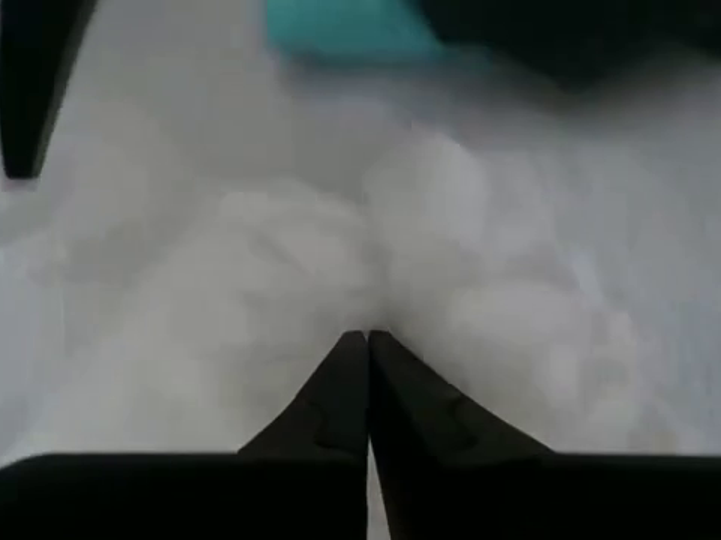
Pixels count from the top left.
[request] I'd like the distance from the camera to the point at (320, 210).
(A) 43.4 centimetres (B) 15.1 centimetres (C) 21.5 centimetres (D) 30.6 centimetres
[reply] (C)
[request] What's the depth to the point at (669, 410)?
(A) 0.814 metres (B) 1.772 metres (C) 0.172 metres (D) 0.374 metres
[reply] (C)
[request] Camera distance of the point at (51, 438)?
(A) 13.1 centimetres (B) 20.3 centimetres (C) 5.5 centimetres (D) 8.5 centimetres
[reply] (B)
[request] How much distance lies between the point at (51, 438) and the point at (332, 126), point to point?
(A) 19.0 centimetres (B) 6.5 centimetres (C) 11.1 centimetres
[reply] (A)
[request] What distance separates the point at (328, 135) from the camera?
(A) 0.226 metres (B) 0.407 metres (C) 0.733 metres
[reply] (A)
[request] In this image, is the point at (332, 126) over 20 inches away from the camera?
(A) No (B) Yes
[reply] (A)
